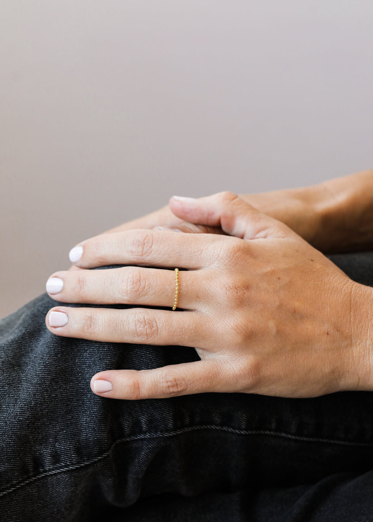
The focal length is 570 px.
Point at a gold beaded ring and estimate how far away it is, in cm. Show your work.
Position in the image: (176, 288)
Endpoints: (175, 309), (177, 268)
Size in pixels = √((177 - 175)² + (309 - 268)²) = 41 px
True size ≈ 2.0 cm
Depth = focal length · true size / size in pixels = 570 · 2.0 / 41 = 27.8 cm
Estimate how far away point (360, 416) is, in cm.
29.6
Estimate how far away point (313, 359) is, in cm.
28.0
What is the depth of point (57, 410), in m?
0.258
